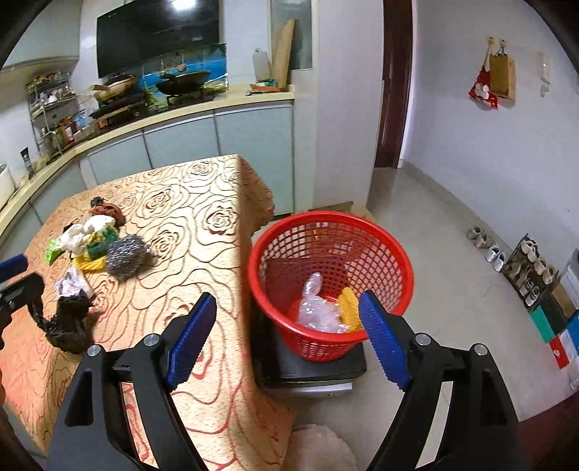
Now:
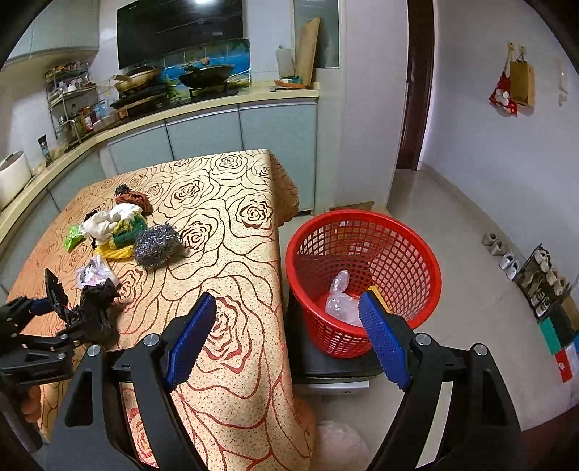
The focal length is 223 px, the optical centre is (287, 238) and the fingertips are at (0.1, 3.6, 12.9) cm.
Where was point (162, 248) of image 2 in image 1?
[130, 258]
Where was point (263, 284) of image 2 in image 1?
[225, 290]
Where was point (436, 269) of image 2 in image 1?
[407, 268]
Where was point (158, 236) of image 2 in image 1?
[126, 246]
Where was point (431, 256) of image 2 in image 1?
[403, 254]
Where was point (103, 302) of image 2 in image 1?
[78, 312]
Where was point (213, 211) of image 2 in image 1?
[181, 220]
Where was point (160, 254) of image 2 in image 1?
[129, 265]
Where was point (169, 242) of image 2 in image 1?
[136, 252]
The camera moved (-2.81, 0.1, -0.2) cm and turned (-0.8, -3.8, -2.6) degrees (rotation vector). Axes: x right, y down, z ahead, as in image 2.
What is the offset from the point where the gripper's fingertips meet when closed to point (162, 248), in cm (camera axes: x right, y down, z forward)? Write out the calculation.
In image 1: (130, 258)
Lens distortion: too large to triangulate
Depth: about 23.8 cm
Right of the camera: about -15.0 cm
Down from the camera: about 1.2 cm
Offset = (right, down, depth) - fingertips = (-15.0, 1.2, 23.8) - (0.1, 3.6, 12.9) = (-15.1, -2.4, 10.9) cm
Between the fingers? no
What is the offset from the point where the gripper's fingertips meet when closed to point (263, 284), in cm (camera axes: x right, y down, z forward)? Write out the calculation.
In image 1: (225, 290)
Lens distortion: too large to triangulate
Depth: about 23.6 cm
Right of the camera = (x - centre x) * depth / focal length = (263 - 287) * 23.6 / 223 = -2.5 cm
Down from the camera = (y - centre y) * depth / focal length = (284 - 238) * 23.6 / 223 = 4.9 cm
Offset = (right, down, depth) - fingertips = (-2.5, 4.9, 23.6) - (0.1, 3.6, 12.9) = (-2.6, 1.3, 10.7) cm
Between the fingers? no
